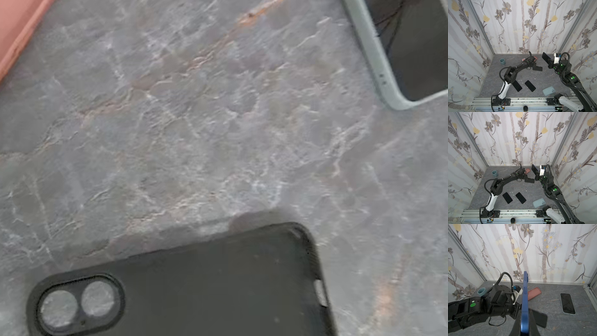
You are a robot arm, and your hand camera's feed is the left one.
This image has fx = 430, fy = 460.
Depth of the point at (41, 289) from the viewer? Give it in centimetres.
16 cm.
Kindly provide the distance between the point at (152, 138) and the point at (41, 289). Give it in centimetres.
9 cm.
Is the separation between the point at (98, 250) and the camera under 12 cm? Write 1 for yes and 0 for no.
0
